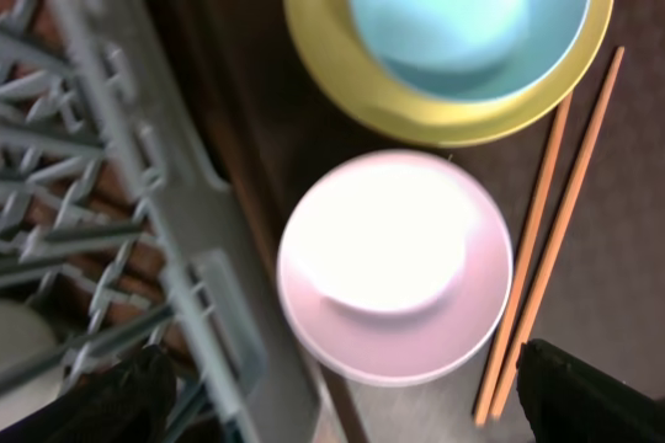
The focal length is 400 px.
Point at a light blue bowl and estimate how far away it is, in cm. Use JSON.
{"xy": [468, 49], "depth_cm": 23.7}
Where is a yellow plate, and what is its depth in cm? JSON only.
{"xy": [421, 121], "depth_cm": 23.4}
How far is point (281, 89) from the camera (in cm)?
24.4
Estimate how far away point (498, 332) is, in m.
0.248
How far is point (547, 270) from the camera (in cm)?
24.4
